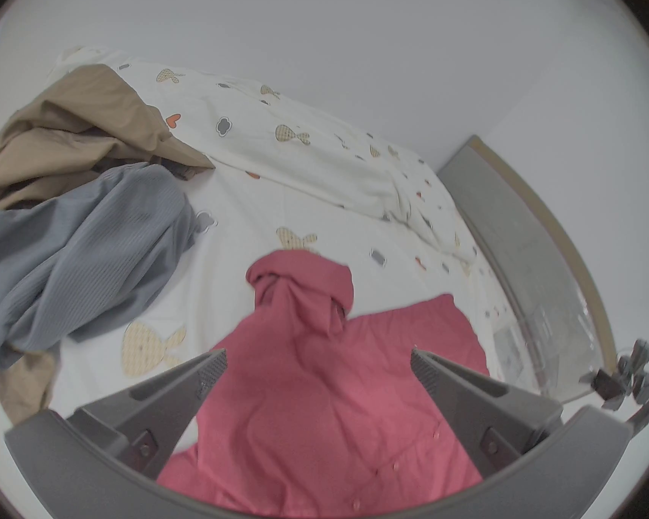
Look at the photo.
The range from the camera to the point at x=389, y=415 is 0.196 meters.
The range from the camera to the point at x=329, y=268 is 0.231 meters.
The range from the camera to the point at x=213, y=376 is 0.075 meters.
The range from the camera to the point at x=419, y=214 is 0.513 meters.
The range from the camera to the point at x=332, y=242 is 0.366 meters.
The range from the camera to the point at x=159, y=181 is 0.151 meters.
